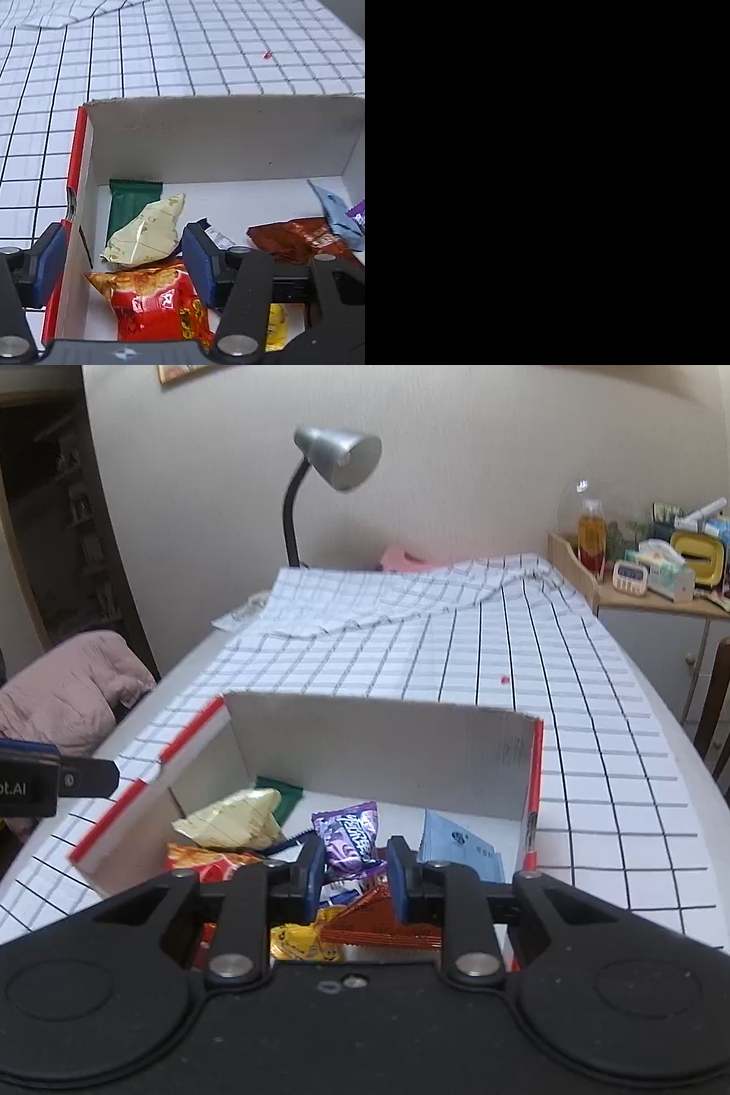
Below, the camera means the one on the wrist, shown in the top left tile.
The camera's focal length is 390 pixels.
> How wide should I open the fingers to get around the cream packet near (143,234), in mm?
41 millimeters.
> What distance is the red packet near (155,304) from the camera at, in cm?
24.8 centimeters.
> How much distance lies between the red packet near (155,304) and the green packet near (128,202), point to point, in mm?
145 millimeters.
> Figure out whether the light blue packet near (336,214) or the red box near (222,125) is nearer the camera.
The light blue packet.
